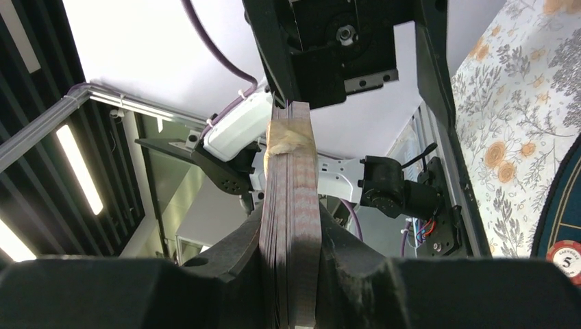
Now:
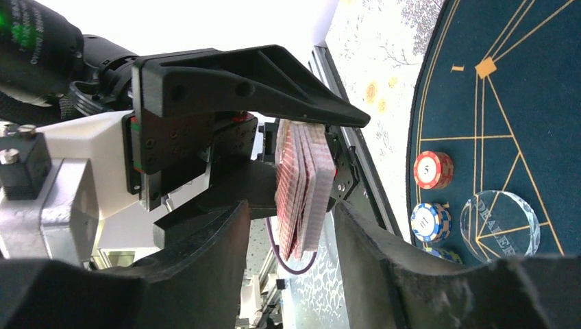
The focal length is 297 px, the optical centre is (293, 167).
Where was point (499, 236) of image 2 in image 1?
out of view
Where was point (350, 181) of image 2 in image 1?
[449, 243]
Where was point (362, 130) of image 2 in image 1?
[473, 190]
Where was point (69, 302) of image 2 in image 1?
on the gripper
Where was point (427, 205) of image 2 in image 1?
hidden
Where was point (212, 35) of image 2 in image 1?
hidden
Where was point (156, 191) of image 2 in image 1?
moved
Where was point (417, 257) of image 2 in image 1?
on the gripper
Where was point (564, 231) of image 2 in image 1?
out of view
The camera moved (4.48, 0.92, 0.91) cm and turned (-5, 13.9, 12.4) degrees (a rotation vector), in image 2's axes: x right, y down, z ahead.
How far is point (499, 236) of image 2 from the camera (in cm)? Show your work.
Same point in image 1: out of view, so can't triangulate
Estimated depth ≈ 24.4 cm
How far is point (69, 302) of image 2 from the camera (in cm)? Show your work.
Same point in image 1: it moves with the camera, so can't triangulate
Estimated depth ≈ 3.4 cm
